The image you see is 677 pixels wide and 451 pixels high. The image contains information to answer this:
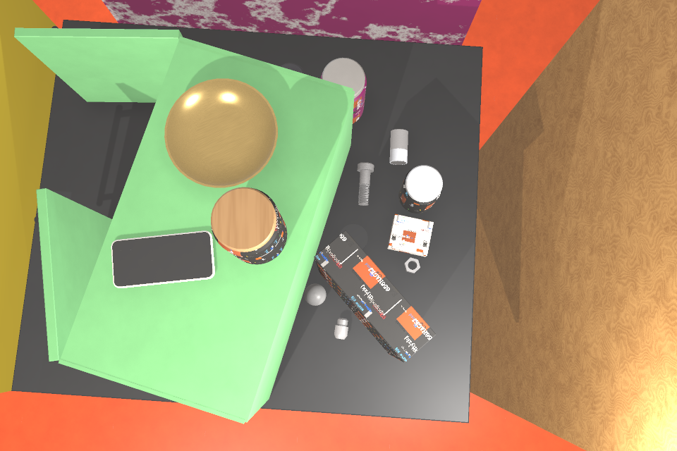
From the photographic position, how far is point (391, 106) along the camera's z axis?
126.9cm

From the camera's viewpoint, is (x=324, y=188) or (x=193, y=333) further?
(x=324, y=188)

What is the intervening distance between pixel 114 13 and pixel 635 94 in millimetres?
1193

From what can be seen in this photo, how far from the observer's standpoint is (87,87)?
3.897 feet

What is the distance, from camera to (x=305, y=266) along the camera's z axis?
1.073m

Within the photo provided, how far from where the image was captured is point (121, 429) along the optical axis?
208.4cm

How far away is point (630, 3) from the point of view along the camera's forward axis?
98.0 cm

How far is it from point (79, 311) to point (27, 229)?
0.456m

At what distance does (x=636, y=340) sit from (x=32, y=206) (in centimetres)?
110.6

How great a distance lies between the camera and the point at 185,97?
93.6 cm

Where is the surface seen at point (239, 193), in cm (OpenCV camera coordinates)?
(-12.0, -3.9, 79.6)

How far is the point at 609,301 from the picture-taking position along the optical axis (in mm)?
981

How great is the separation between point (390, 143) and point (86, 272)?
22.93 inches

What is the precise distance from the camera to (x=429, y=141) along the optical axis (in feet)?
4.129

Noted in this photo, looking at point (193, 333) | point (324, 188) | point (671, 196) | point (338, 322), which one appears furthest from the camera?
point (338, 322)

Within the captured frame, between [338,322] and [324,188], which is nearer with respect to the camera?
[324,188]

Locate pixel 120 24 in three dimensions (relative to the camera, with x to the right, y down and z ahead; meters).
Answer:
(-0.429, -0.396, 1.294)
